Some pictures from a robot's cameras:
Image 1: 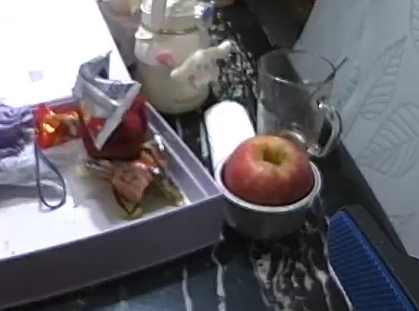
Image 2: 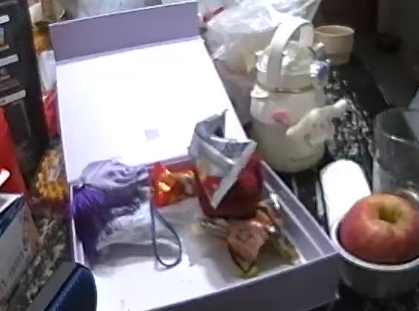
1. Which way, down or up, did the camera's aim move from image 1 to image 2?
up
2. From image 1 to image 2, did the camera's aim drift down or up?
up
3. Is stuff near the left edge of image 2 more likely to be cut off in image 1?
yes
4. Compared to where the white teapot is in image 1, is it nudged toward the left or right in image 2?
right
